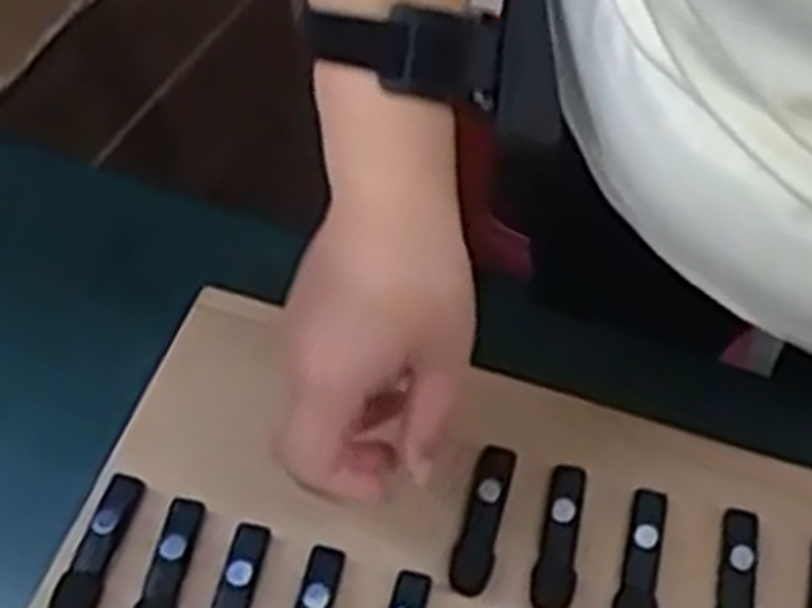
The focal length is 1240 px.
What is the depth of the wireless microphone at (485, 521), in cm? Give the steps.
Opposite edges: (496, 445), (464, 596)
Actual size across the view ≈ 6.9 cm
Size in pixels = √((496 - 464)² + (596 - 445)²) = 154 px
Distance = focal length · actual size / size in pixels = 1240 · 6.9 / 154 = 55.6 cm
